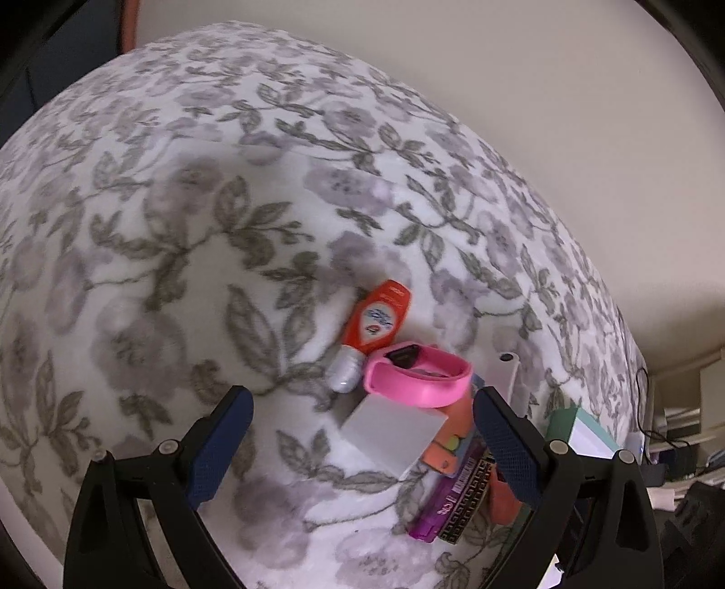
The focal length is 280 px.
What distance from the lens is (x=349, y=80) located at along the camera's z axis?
283 mm

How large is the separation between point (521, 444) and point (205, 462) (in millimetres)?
98

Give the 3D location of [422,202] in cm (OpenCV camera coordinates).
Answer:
(5.4, -9.6, 22.8)

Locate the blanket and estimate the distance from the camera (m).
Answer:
[181,227], 0.153 m

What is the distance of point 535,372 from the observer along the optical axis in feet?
0.72

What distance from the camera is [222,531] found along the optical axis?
0.347ft

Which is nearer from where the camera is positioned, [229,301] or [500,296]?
[229,301]

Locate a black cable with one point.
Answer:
(638, 414)

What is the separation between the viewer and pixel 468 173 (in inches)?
11.14

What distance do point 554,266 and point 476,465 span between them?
26.8 centimetres

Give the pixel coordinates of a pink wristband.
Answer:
[418,374]

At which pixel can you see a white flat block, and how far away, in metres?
(391, 434), 0.128 metres

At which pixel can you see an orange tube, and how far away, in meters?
[377,317], 0.162 meters

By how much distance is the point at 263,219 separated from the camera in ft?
0.58

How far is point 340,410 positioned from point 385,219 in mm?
145

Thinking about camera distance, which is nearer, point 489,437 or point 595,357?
point 489,437

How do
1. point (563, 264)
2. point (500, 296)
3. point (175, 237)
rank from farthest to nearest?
1. point (563, 264)
2. point (500, 296)
3. point (175, 237)

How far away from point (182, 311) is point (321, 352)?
8.8 cm

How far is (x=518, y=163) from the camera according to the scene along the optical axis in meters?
0.34

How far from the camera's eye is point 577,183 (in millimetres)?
300

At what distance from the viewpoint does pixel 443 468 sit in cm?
14.3

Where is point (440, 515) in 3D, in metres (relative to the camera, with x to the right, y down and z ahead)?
(0.052, 0.134, 0.142)
